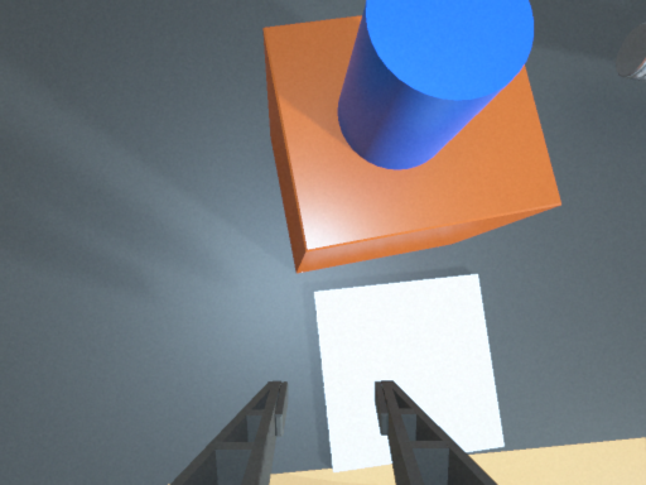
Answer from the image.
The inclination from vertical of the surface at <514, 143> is 90°.
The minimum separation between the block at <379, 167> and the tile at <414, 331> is 0.3 in.
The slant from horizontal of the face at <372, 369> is 0°.
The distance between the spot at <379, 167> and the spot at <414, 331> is 3.3 in.
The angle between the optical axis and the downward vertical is 10°.
